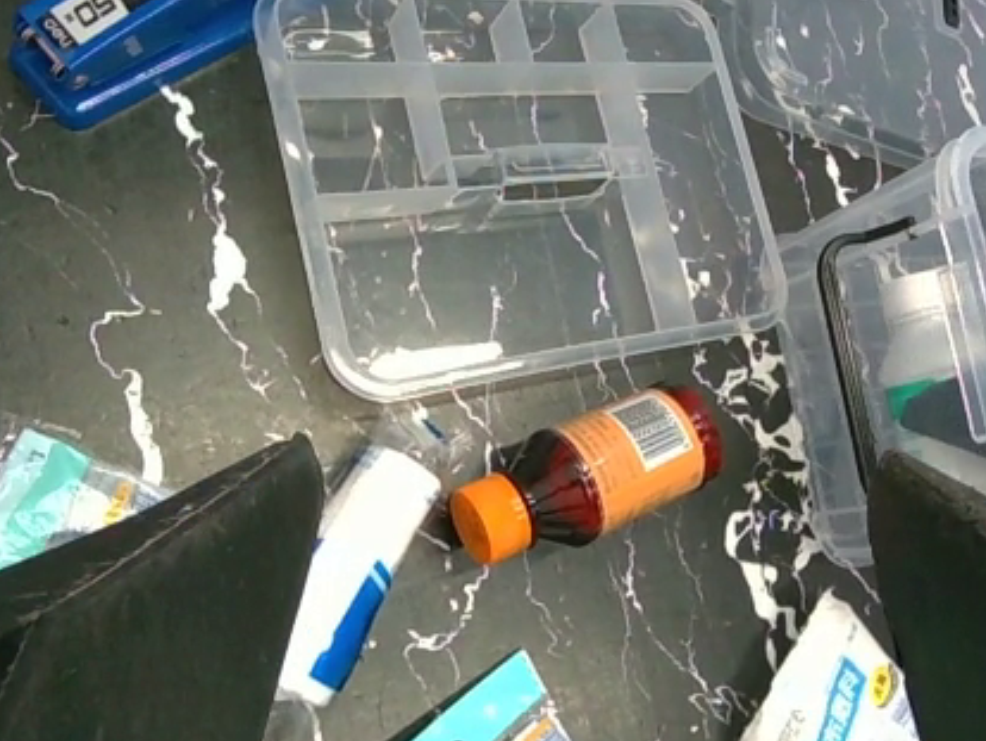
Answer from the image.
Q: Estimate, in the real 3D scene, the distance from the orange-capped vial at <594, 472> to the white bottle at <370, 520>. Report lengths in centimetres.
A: 7.7cm.
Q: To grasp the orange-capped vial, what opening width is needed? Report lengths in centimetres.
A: 4.0cm.
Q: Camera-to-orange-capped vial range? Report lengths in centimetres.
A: 32.4cm.
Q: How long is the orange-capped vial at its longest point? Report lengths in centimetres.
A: 10.3cm.
